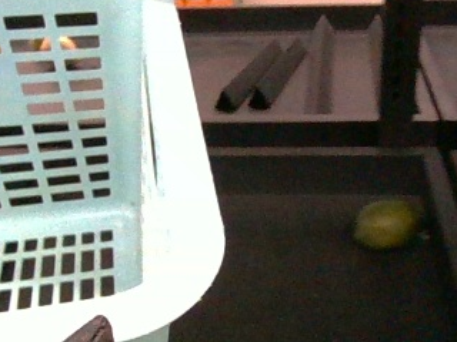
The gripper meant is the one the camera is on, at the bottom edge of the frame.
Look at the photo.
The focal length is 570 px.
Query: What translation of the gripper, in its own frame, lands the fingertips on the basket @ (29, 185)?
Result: left 21.2 centimetres, down 12.5 centimetres, forward 30.0 centimetres
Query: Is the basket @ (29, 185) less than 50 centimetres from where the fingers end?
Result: yep
